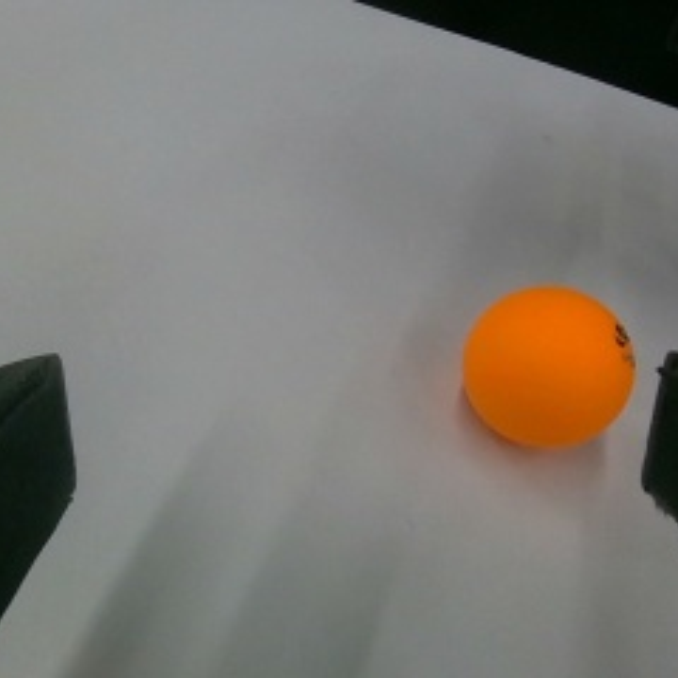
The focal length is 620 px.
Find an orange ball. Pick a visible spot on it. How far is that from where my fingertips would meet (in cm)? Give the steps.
Where the fingertips would meet: at (346, 379), depth ≈ 11.4 cm
Orange ball: at (549, 357), depth ≈ 13.9 cm
Ahead = object depth − fingertip depth = 13.9 − 11.4 = 2.5 cm
Right of the fingertips ≈ 4.8 cm
Down from the fingertips ≈ -0.3 cm
Distance = √(ahead² + right² + down²) = √(2.5² + 4.8² + (-0.3)²) = 5.4 cm
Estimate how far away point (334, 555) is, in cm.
13.6
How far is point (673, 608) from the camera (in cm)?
14.1
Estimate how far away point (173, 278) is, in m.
0.18
